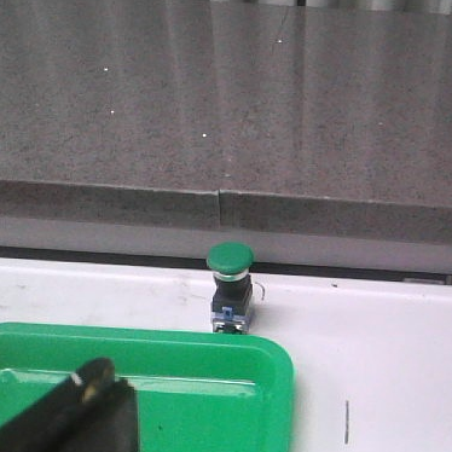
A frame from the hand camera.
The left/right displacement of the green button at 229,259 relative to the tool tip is 6.7 centimetres left.
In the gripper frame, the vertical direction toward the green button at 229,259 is down.
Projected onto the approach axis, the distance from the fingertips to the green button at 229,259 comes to 34.7 centimetres.
